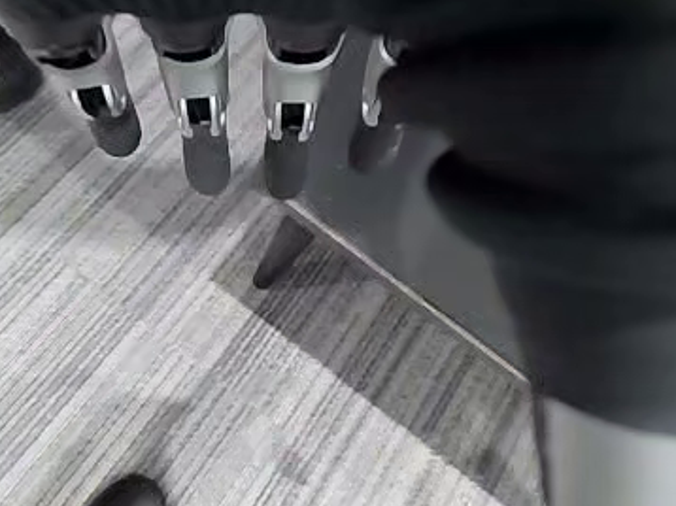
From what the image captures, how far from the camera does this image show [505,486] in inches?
26.95

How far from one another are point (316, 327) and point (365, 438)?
0.426 ft

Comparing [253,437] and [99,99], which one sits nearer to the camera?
[99,99]

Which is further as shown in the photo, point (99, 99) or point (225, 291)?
point (225, 291)

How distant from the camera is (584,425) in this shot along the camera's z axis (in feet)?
0.256

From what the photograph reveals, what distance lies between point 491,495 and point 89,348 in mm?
463

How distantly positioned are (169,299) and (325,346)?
0.182m

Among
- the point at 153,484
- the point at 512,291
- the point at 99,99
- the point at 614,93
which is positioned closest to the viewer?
the point at 614,93

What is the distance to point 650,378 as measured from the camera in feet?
0.230

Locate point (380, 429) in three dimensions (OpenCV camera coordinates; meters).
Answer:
(0.044, 0.193, 0.656)

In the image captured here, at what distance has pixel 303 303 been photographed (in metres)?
0.667

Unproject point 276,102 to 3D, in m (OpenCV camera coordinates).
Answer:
(-0.018, -0.042, 0.165)

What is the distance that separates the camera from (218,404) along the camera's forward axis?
1.999 ft

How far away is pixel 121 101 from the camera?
0.460 feet

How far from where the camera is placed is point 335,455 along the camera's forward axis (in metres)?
0.632

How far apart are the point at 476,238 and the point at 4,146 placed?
2.223 ft

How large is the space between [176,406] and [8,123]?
1.212ft

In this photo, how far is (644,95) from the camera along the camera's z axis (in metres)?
0.054

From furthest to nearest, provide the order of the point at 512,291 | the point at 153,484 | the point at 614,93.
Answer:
1. the point at 153,484
2. the point at 512,291
3. the point at 614,93

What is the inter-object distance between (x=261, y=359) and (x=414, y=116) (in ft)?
1.925

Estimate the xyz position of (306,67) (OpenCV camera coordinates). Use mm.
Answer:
(-8, -47, 150)

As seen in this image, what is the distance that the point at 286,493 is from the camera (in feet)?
1.989

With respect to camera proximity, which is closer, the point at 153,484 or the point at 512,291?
the point at 512,291
